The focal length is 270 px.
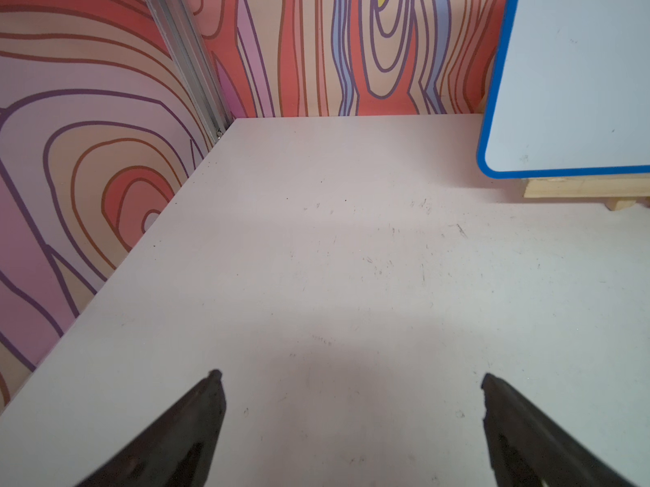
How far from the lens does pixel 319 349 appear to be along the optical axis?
18.5cm

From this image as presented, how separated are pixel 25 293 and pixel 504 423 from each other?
1.111 feet

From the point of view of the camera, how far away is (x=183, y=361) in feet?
0.649

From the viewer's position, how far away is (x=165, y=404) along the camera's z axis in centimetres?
18.2

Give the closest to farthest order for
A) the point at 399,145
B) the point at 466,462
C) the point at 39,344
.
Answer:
the point at 466,462 → the point at 39,344 → the point at 399,145

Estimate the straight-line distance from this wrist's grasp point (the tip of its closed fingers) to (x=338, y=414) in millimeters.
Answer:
77

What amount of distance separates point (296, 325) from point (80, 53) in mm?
317

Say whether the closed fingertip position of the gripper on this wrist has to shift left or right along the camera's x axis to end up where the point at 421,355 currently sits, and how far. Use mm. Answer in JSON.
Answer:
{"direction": "right", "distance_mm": 54}

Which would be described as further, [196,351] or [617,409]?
[196,351]

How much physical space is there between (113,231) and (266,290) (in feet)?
0.678

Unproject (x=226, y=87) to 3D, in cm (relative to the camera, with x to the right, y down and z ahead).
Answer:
(-14.9, -22.7, 43.2)

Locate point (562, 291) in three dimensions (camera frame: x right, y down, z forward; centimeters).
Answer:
(16.9, 3.2, 17.9)

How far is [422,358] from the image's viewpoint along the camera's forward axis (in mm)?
169

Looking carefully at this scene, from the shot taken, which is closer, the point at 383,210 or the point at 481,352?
the point at 481,352

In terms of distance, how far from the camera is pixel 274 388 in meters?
0.175

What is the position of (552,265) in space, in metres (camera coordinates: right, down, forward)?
(0.173, 0.015, 0.193)

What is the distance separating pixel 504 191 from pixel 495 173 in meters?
0.055

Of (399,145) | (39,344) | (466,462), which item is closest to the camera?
(466,462)

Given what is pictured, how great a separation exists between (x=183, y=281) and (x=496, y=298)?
0.817 ft

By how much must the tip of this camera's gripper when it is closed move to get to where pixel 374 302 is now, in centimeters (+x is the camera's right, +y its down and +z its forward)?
(2.9, -0.9, 10.4)

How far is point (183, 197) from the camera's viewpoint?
31.9 cm

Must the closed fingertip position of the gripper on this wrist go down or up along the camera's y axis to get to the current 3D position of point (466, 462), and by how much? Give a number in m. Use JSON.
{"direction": "down", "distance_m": 0.056}

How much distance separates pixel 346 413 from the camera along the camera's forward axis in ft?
0.522

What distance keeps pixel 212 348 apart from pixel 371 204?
177 millimetres

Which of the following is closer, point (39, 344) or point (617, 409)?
point (617, 409)

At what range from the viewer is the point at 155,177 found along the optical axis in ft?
1.190

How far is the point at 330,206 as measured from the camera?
274mm
